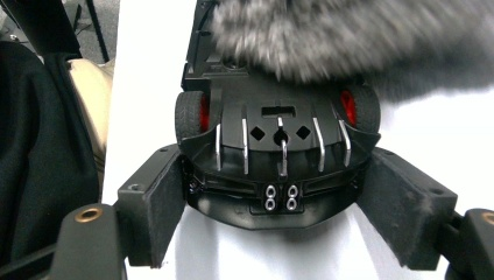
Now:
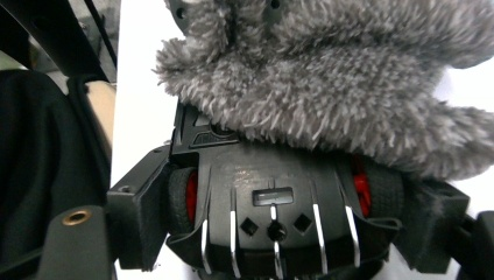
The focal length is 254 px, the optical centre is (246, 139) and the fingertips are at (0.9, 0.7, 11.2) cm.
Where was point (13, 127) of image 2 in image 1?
out of view
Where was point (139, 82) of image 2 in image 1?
[139, 53]
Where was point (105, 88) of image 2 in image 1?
[89, 66]
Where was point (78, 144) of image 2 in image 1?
[59, 115]
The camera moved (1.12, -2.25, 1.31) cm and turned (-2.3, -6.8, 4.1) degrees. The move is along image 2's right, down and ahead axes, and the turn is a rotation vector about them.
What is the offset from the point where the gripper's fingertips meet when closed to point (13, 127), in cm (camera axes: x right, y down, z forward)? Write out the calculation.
In image 1: out of view, so can't triangulate
Estimated depth ≈ 20.6 cm
Right of the camera ≈ -19.1 cm
Down from the camera ≈ -1.0 cm
Offset = (right, down, depth) - fingertips = (-19.1, -1.0, 20.6) - (0.9, 0.7, 11.2) = (-20.0, -1.7, 9.4) cm
Is that point where the fingertips would close? no
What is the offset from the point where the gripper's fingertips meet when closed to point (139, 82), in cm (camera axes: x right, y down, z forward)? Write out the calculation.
In image 1: (139, 53)
Lens distortion: small
With the camera's turn undone = (139, 53) rotated by (2.3, 6.8, -4.1) degrees = (166, 52)
Disparity in y = 52 - 82 = -30 px
Pixels from centre = 52 - 139 = -87 px
Depth = (focal length · move down - pixels from centre · move ahead) / disparity = (254 · (-2.25) - (-87) · 1.31) / (-30) = (-571.5 - (-113.97)) / (-30) = -457.53 / (-30) = 15.3 cm
Right of the camera = (x - centre x) · depth / focal length = (139 - 246) · 15.3 / 254 = -6.4 cm
Down from the camera = (y - centre y) · depth / focal length = (82 - 139) · 15.3 / 254 = -3.4 cm
Offset = (right, down, depth) - fingertips = (-6.4, -3.4, 15.3) - (0.9, 0.7, 11.2) = (-7.3, -4.1, 4.1) cm
Is that point where the fingertips would close? no
